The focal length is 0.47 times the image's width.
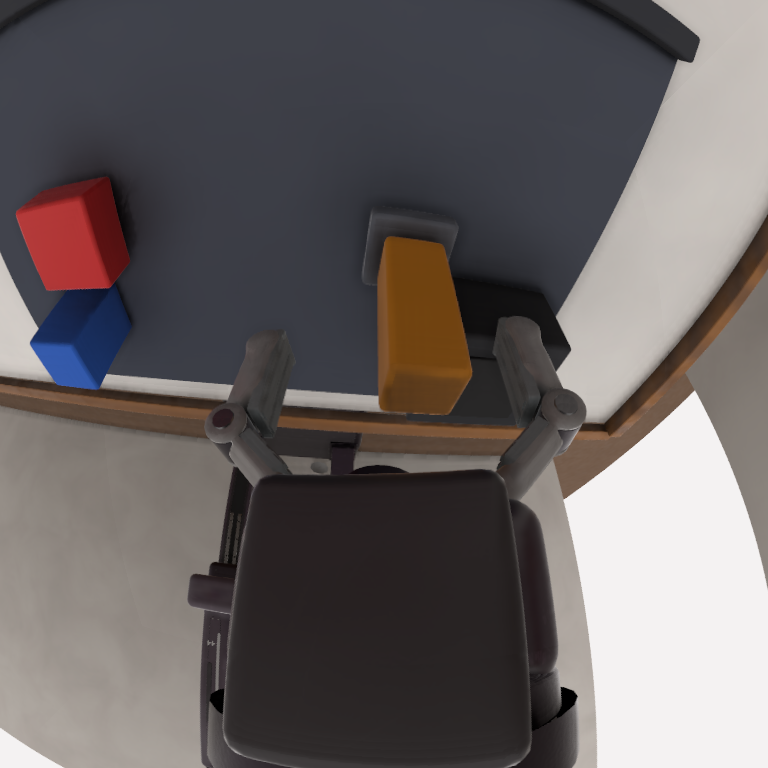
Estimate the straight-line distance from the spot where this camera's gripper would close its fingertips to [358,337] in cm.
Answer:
8.2

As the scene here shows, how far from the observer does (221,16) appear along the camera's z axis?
0.068 metres

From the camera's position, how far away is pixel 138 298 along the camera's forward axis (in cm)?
16.5

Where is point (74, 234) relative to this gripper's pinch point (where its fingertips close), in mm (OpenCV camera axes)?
(-128, -45, -22)

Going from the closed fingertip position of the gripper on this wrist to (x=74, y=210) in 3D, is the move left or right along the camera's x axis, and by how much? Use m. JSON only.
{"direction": "left", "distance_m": 0.122}

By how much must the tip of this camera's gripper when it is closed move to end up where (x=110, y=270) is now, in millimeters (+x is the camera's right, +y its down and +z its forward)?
(-122, -34, 0)

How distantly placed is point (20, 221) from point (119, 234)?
0.052m

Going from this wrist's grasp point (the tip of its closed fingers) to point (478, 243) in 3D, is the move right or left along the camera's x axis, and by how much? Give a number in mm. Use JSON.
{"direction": "right", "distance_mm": 41}

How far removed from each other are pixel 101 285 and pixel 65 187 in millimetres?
50

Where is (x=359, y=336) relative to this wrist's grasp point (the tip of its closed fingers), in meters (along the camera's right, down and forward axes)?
(-0.016, -0.011, 0.079)

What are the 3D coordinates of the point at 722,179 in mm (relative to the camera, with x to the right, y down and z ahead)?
(230, -139, 135)

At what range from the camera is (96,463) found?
60.53 inches

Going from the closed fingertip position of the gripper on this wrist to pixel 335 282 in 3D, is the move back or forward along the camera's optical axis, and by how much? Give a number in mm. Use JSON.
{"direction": "forward", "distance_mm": 50}

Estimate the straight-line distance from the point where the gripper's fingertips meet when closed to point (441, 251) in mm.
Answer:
33

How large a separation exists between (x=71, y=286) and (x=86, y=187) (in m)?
0.049

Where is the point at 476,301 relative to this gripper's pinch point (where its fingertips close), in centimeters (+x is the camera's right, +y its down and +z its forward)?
(3.9, -2.2, 3.7)

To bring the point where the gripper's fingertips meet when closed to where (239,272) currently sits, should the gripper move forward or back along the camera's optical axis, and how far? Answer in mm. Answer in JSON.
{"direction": "forward", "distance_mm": 41}

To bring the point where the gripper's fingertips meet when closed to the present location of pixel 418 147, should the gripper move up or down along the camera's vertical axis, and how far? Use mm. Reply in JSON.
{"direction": "up", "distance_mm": 76}

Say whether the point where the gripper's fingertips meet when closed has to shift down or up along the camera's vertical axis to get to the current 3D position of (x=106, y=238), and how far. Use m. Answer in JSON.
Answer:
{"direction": "up", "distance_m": 0.046}

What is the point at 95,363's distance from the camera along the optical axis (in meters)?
0.145
